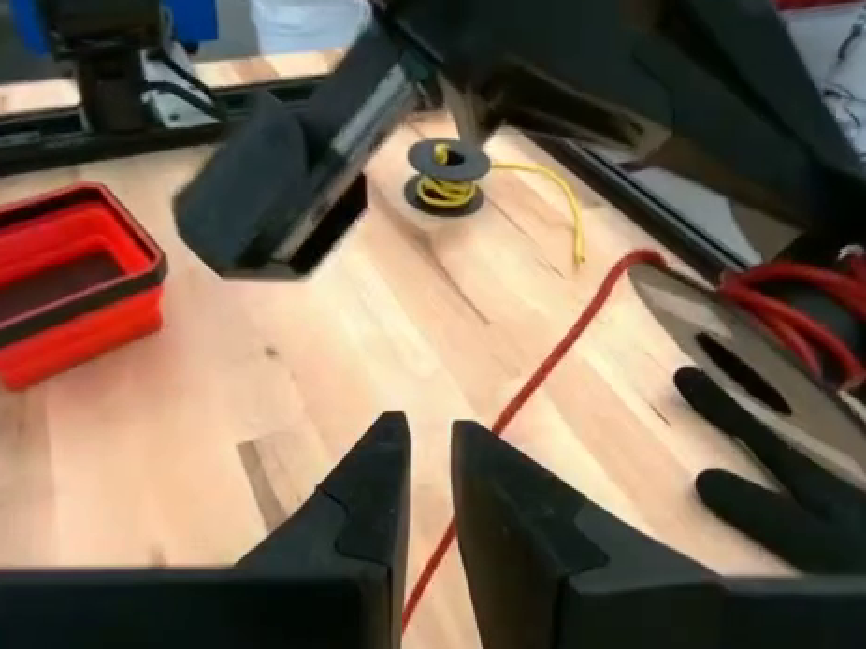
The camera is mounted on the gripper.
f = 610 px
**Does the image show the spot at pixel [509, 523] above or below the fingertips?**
below

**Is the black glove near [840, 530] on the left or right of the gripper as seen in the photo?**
right

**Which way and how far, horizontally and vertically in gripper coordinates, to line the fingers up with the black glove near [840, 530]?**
8.3 in right and 5.2 in down

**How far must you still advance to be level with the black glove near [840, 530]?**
around 5.6 in

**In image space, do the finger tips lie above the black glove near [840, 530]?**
yes

